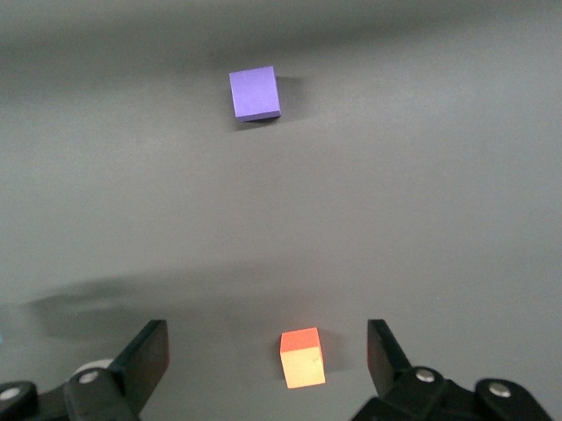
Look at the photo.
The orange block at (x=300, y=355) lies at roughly 0.517 metres from the camera.
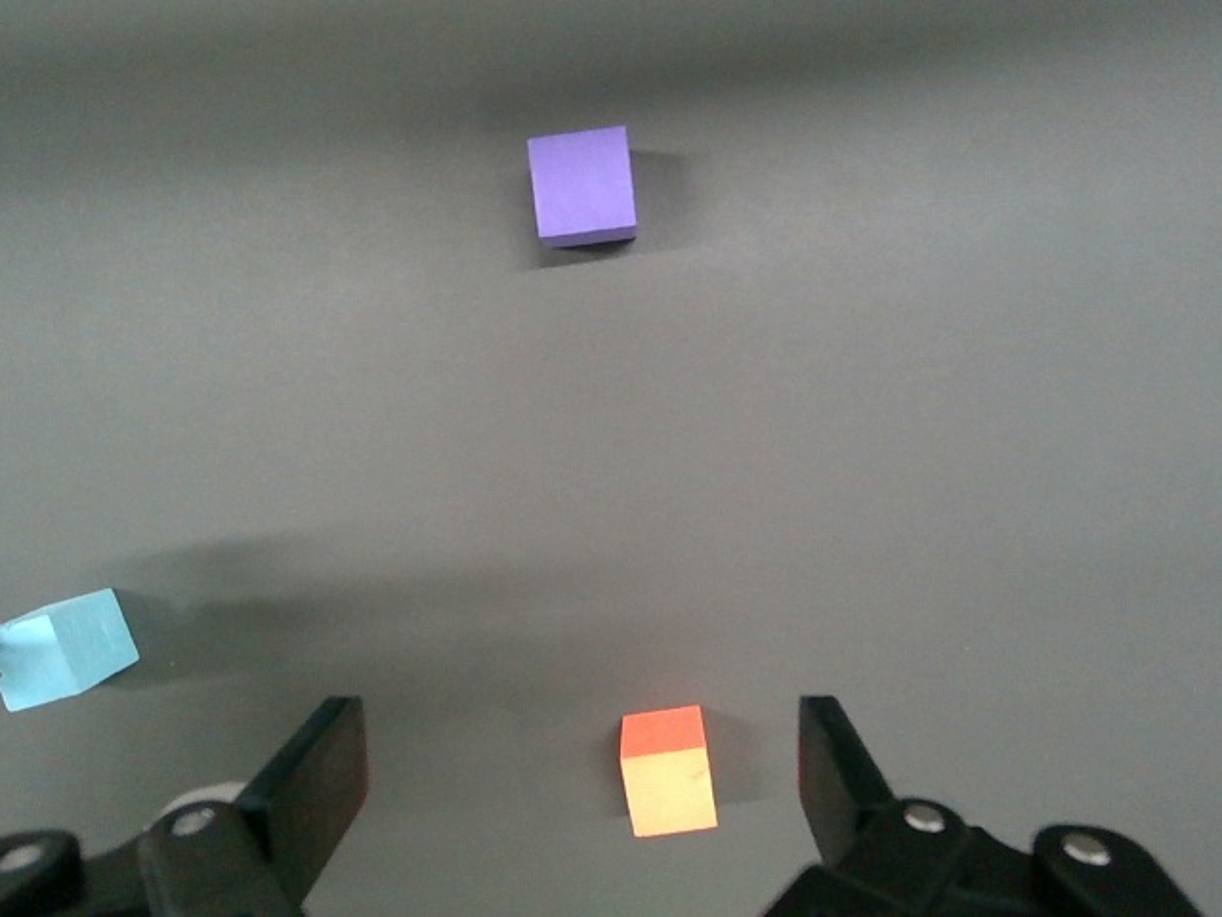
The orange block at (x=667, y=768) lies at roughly 0.515 metres from the camera.
